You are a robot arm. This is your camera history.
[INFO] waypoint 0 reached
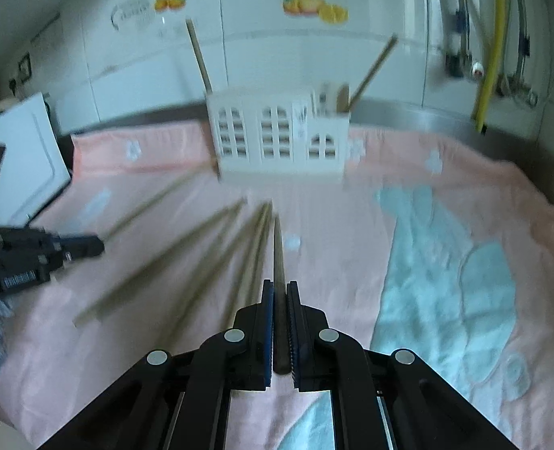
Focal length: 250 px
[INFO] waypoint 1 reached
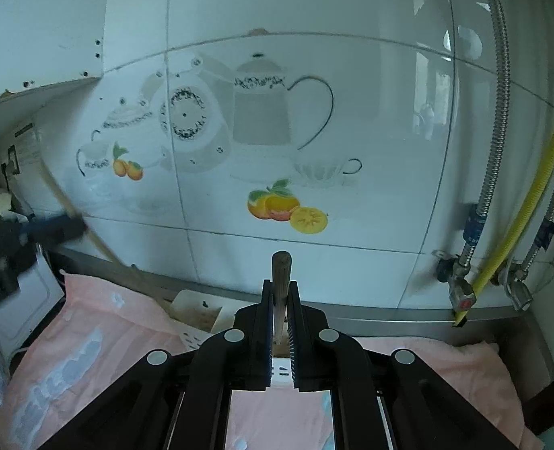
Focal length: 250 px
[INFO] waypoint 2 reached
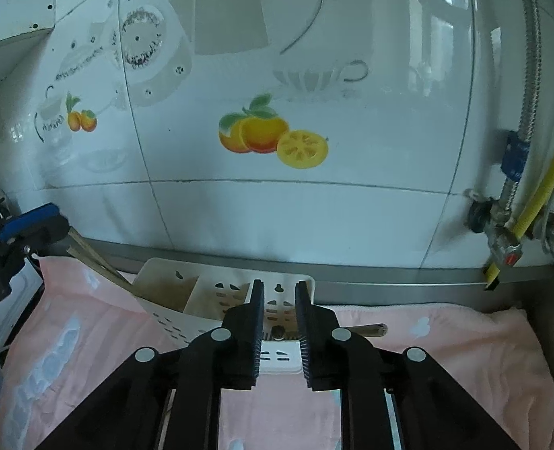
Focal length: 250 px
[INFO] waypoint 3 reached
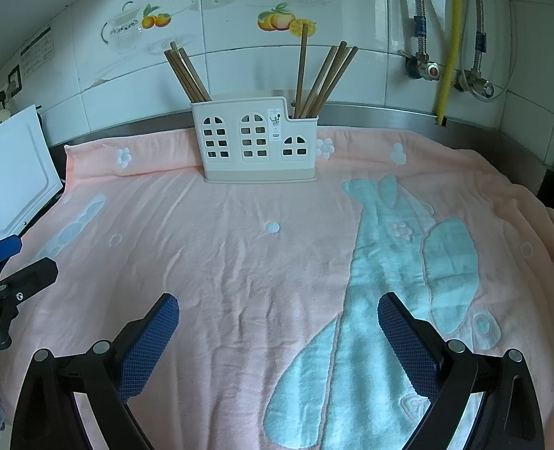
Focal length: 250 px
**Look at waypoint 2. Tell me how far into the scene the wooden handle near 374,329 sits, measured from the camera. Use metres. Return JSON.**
{"value_m": 0.122}

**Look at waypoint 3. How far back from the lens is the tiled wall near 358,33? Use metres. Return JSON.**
{"value_m": 0.318}

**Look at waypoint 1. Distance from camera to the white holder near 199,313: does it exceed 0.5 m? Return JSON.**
{"value": false}

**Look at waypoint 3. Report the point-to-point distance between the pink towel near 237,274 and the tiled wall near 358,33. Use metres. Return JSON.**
{"value_m": 0.432}

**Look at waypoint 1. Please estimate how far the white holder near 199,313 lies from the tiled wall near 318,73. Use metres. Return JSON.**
{"value_m": 0.361}

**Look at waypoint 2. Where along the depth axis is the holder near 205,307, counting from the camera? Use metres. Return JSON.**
{"value_m": 0.259}

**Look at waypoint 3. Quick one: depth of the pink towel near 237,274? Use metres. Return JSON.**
{"value_m": 0.257}

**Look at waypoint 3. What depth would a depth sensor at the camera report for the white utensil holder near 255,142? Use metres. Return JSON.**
{"value_m": 0.362}

